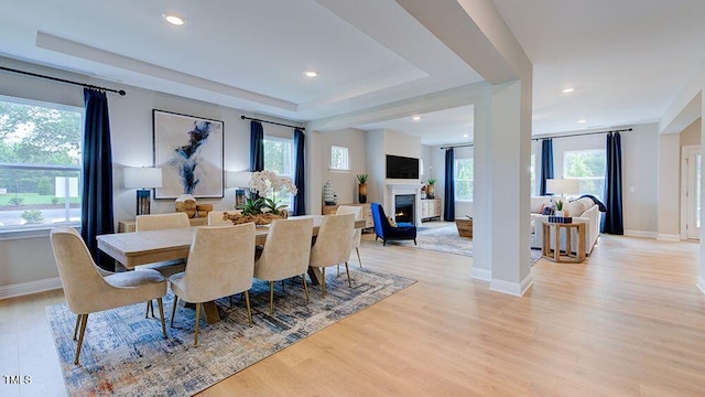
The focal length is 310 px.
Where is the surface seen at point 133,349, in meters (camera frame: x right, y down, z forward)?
(-1.63, 1.12, 2.27)

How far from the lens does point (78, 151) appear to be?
12.5 feet

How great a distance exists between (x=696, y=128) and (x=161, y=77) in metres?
9.75

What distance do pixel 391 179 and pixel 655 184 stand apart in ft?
19.5

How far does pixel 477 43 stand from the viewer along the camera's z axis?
2.39 meters

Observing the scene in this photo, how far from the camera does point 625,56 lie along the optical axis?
3.33 m

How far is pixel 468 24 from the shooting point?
2.11 m

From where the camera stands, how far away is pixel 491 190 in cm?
356

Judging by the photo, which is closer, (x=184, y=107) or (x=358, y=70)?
(x=358, y=70)

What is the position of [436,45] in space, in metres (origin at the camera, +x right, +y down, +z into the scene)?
(0.80, -1.45, 2.89)

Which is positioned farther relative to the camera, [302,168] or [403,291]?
[302,168]

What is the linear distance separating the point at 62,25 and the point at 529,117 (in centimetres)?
480

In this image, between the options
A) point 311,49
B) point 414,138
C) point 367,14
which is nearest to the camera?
point 367,14

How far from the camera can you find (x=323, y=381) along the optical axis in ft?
6.39

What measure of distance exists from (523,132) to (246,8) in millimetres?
3002

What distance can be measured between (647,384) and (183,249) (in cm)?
327

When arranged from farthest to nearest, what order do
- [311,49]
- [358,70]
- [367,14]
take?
[358,70] → [311,49] → [367,14]

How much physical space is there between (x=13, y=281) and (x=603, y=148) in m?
10.9

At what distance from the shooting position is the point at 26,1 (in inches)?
94.7

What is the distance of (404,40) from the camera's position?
277cm

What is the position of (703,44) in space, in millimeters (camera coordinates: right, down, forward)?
(3468, -1519, 3016)

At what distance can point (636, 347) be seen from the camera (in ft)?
7.55

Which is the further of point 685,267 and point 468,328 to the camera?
point 685,267
